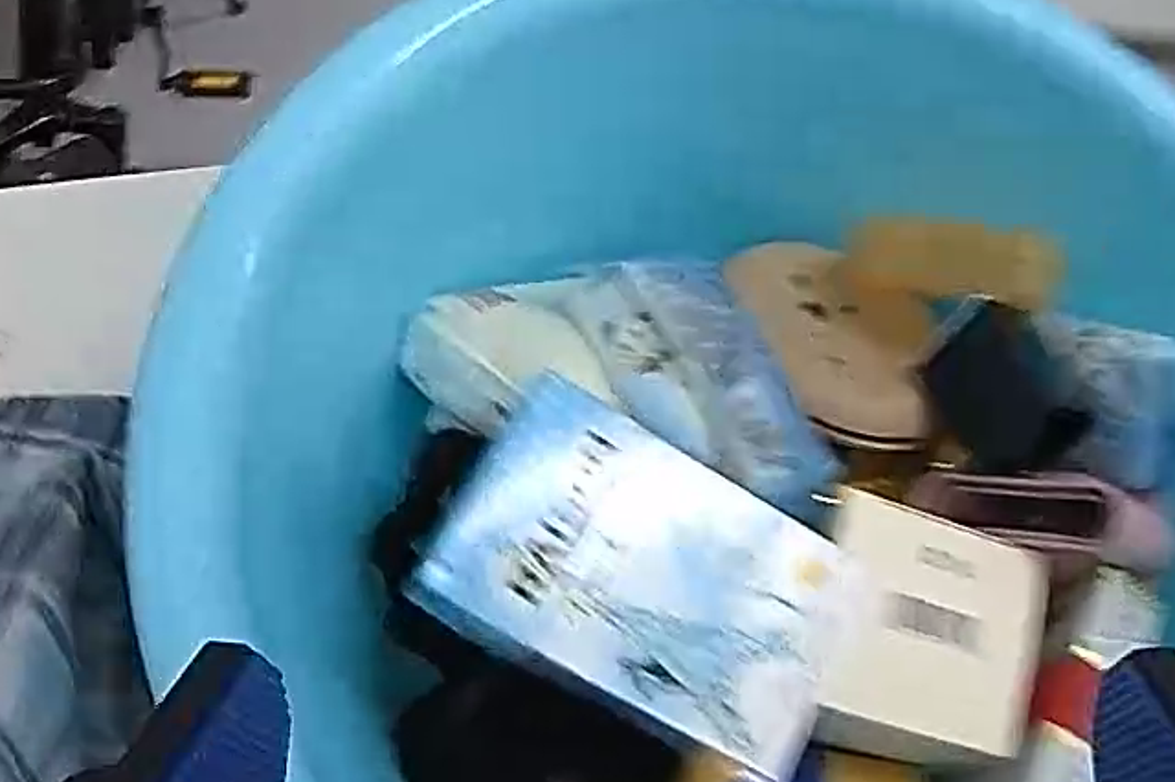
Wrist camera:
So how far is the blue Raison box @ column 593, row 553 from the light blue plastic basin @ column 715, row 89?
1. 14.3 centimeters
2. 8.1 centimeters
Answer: 1.
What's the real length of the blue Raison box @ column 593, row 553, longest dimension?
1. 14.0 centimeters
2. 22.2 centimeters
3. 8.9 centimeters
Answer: 3.
